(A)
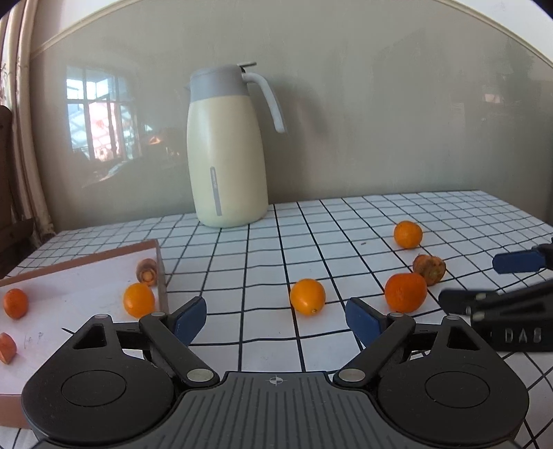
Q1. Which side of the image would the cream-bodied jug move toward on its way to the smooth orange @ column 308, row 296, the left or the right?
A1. right

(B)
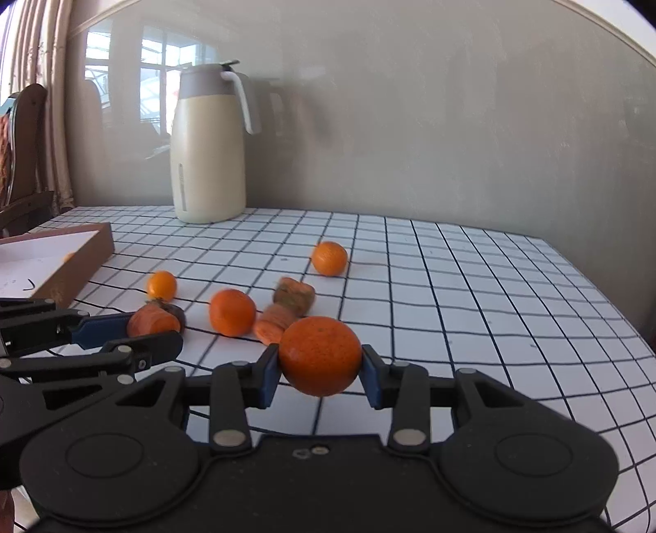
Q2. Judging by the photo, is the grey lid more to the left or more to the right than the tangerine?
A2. left

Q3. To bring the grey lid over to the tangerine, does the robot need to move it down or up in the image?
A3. down

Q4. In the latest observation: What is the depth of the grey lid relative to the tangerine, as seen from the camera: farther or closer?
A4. farther

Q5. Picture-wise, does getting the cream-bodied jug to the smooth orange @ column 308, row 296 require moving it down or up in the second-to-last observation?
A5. down

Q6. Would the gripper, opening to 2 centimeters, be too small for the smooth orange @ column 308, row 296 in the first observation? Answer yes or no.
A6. yes

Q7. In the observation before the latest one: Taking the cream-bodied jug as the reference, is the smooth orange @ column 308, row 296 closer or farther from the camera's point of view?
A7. closer

